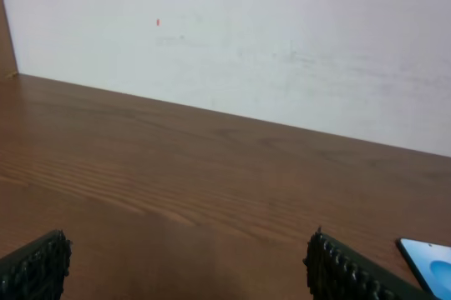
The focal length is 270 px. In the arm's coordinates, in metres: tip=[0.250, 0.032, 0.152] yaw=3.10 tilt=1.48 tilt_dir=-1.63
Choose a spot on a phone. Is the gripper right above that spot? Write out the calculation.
Phone: at (431, 257)
Spot straight below the gripper: below the image
Error right in the image: about 0.304 m
Error up in the image: about 0.138 m
Image right, in the arm's axes = (cos(yaw), sin(yaw)) = (cos(3.10), sin(3.10)) = (-0.999, 0.042)
Image up, in the arm's axes = (-sin(yaw), cos(yaw)) = (-0.042, -0.999)
Move = error right * image right + error up * image up = 0.304 * (-0.999, 0.042) + 0.138 * (-0.042, -0.999) = (-0.309, -0.125) m
New position = tip + move = (0.250, 0.032) + (-0.309, -0.125) = (-0.059, -0.093) m
Length of the move = sqrt((-0.309)^2 + (-0.125)^2) = 0.333 m
Lined up (within 0.02 m)? 0.333 >= 0.02, so no
